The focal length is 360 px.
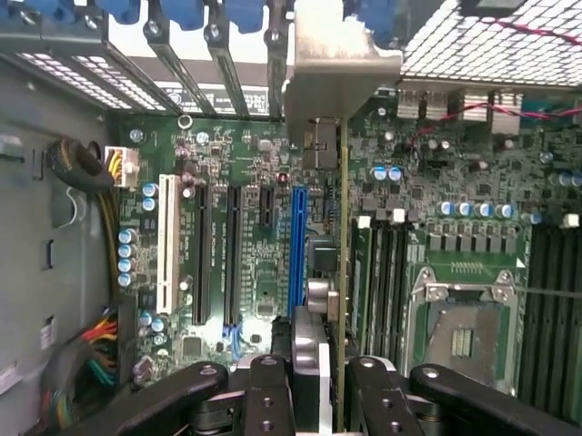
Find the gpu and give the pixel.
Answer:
(341, 226)

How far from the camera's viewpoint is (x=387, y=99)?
0.705ft

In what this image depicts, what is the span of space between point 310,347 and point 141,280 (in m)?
0.16

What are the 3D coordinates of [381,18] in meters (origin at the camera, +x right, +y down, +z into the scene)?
(0.028, -0.064, 0.111)

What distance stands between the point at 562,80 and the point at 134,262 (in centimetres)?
27.0

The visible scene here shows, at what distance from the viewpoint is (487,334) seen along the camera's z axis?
0.24 meters

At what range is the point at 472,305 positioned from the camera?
24.0 cm

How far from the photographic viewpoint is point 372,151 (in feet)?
0.77

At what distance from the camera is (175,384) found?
0.299ft

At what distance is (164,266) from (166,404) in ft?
0.47

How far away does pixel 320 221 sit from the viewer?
9.22 inches

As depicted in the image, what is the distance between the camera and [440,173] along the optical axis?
23.7 centimetres

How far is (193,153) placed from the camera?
22.8cm

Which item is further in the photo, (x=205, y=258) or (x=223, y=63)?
(x=205, y=258)

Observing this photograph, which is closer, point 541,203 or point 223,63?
point 223,63

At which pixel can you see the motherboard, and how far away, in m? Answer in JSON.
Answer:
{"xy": [264, 154], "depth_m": 0.231}

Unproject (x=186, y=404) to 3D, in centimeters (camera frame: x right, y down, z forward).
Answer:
(-2.6, 4.5, 8.8)

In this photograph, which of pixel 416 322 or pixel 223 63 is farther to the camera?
pixel 416 322

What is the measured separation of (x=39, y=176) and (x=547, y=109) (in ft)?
0.97
